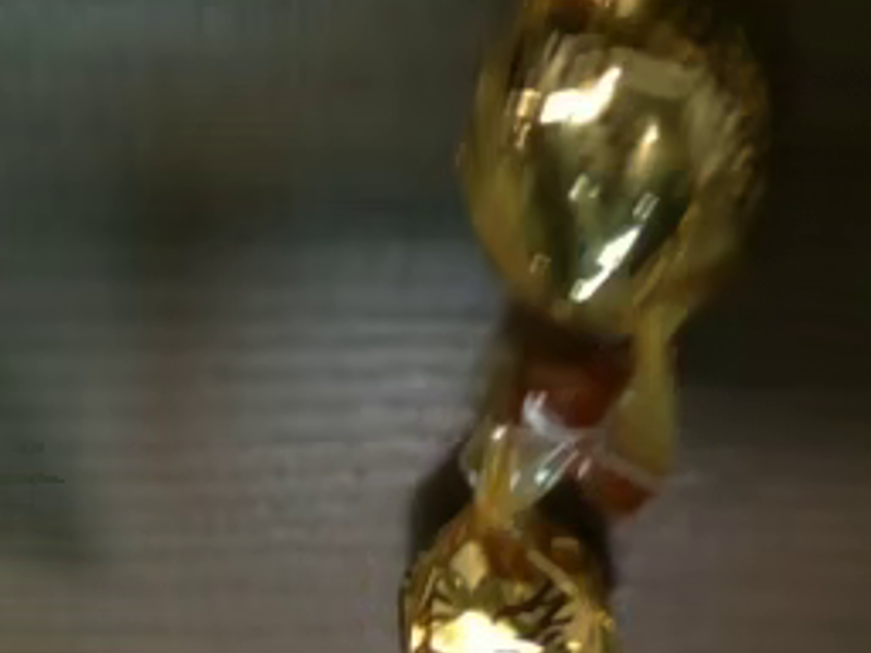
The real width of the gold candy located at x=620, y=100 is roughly 2.2 cm.
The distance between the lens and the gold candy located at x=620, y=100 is 7.8 cm.
